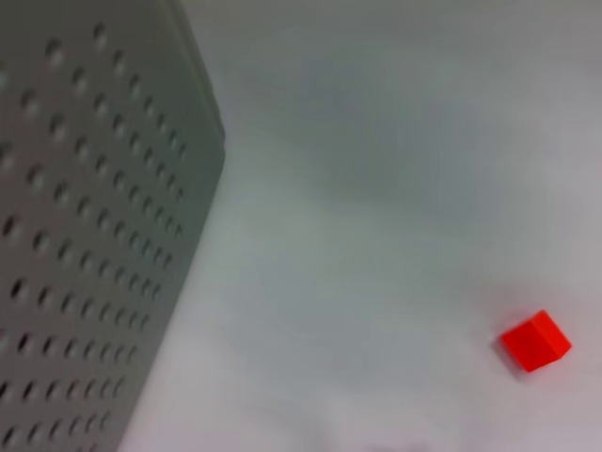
Quick one: the red block or the grey perforated storage bin, which is farther out from the camera?
a) the grey perforated storage bin
b) the red block
Answer: b)
